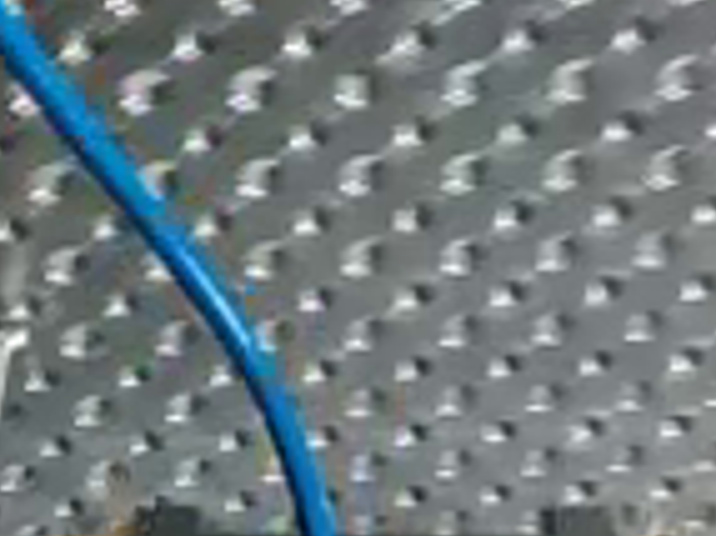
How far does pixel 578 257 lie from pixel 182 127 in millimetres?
86

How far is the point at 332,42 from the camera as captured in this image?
27.8cm

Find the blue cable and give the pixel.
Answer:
(162, 232)

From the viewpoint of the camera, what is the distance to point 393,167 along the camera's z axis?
29.5cm

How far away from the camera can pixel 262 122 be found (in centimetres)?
28.7

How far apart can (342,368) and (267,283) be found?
1.13 inches

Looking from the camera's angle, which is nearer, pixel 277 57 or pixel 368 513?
pixel 277 57

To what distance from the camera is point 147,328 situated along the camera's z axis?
31.6cm

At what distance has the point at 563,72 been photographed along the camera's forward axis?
0.284 m

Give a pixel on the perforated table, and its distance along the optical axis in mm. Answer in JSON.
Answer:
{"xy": [683, 112], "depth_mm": 291}

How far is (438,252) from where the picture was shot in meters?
0.308

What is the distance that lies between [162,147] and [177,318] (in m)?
0.042

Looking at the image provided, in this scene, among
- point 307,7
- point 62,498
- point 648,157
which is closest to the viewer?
point 307,7

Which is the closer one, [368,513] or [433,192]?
[433,192]

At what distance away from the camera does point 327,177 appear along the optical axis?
296 mm

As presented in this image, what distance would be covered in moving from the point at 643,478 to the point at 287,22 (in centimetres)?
14.4

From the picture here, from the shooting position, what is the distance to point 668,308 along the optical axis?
32.0 cm

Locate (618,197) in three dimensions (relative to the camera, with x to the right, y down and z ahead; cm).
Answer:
(5.2, -1.4, 30.2)

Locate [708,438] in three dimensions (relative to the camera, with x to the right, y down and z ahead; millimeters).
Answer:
(80, 39, 343)
